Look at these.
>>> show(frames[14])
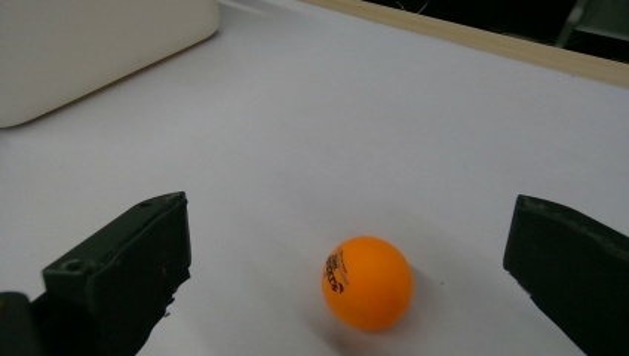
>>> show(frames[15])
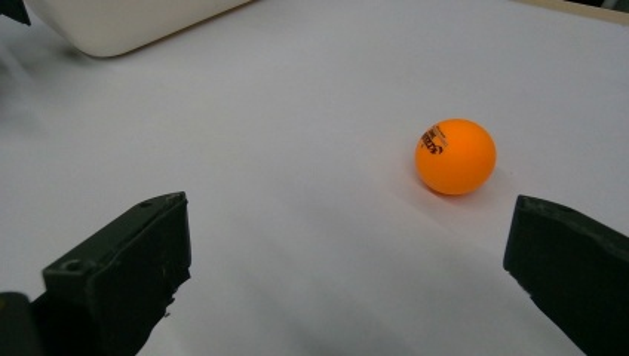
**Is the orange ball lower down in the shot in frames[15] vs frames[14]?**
No

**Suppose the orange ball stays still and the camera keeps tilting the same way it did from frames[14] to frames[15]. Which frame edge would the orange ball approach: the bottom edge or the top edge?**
The top edge

